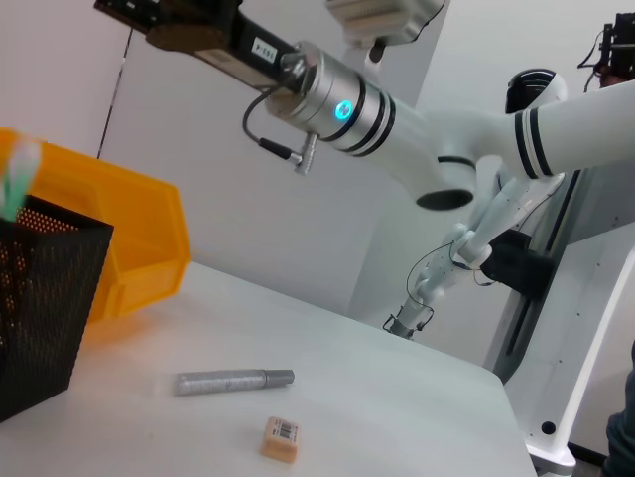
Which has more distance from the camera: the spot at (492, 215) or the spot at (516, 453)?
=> the spot at (492, 215)
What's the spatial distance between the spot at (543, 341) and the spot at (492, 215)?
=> 43 cm
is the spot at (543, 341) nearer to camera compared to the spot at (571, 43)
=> yes
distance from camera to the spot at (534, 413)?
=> 190 cm
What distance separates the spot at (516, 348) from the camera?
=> 195 cm
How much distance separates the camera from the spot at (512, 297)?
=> 200 cm
